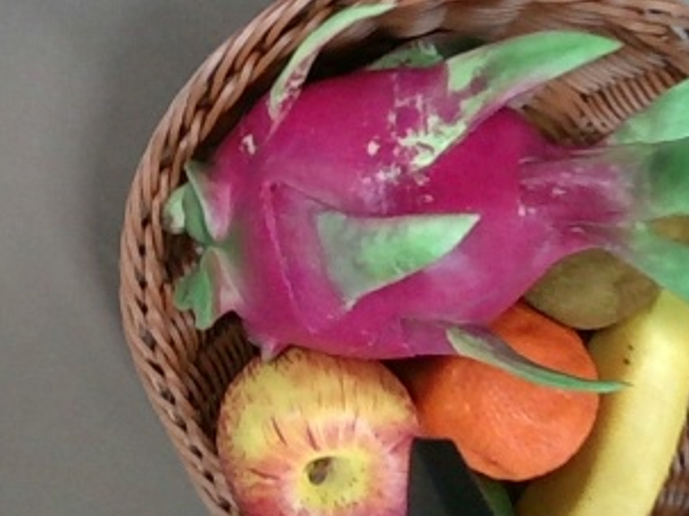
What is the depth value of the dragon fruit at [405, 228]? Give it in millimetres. About 243 mm
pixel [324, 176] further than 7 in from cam Yes
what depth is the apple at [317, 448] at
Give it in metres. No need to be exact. About 0.30 m
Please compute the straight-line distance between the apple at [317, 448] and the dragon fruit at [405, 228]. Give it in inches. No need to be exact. About 4 in
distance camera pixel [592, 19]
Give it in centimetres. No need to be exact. About 29 cm
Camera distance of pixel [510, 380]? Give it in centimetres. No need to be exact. About 33 cm
